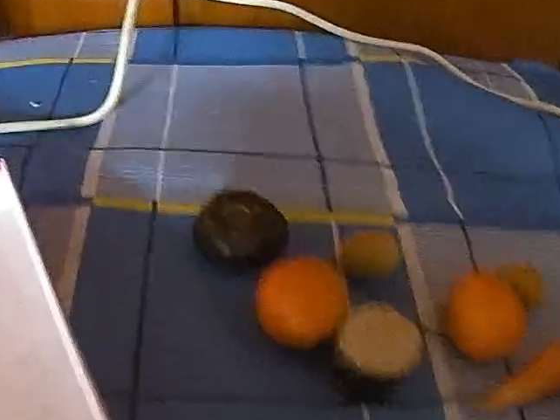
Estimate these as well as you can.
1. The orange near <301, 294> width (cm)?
Approximately 3.7 centimeters.
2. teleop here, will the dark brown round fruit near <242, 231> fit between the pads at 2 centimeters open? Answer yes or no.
no
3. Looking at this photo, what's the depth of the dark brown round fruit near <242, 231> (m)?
The dark brown round fruit near <242, 231> sits about 0.243 meters away.
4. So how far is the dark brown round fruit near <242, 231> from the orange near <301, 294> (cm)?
Straight line: 4.8 centimeters.
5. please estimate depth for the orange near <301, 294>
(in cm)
20.9 centimeters, roughly.
